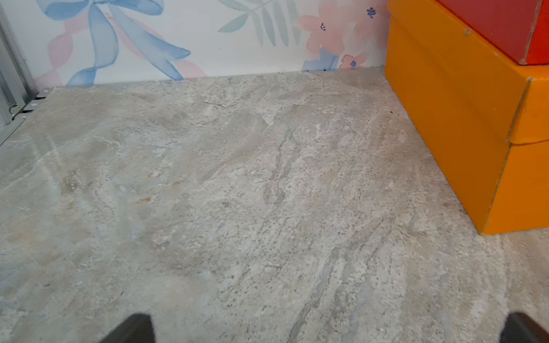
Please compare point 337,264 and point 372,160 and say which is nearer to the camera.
point 337,264
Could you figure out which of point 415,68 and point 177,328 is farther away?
point 415,68
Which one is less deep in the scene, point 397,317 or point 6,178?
point 397,317
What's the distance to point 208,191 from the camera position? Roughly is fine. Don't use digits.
thirty-one centimetres
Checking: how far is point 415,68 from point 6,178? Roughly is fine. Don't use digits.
thirty-seven centimetres
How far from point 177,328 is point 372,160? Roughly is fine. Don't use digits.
nineteen centimetres
